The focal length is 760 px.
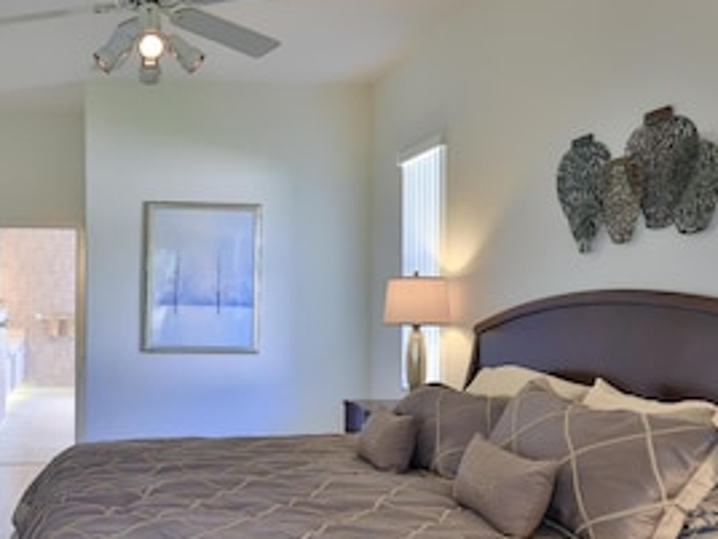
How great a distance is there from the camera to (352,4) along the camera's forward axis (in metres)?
4.19

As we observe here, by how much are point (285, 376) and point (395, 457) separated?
8.50 feet

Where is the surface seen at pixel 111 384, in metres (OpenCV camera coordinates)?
(-1.76, 0.83, 5.19)

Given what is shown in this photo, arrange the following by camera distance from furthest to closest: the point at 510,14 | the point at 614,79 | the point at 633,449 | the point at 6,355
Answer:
the point at 6,355
the point at 510,14
the point at 614,79
the point at 633,449

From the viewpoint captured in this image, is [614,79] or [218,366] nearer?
[614,79]

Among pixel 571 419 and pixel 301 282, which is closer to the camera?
pixel 571 419

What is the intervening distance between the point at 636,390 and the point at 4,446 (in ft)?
18.6

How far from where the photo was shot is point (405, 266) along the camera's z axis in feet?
17.4

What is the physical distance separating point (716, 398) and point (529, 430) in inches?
21.3

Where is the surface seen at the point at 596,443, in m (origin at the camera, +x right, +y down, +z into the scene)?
(0.65, 0.51, 2.44)

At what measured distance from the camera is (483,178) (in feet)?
13.9

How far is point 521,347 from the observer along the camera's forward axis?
12.4 feet

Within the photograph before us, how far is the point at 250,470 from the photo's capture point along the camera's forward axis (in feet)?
9.45

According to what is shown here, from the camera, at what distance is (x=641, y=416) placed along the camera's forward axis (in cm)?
246

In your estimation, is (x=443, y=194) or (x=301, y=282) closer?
(x=443, y=194)

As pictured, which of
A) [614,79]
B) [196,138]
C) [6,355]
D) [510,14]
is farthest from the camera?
[6,355]

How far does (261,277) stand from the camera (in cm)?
555

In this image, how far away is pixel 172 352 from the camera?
5.34 m

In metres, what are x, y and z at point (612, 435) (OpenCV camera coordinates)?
(0.69, 0.48, 2.44)

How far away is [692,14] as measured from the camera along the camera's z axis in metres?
2.94

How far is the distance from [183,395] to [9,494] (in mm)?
1442

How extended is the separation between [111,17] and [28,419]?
5609mm

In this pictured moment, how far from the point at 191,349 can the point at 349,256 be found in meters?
1.35
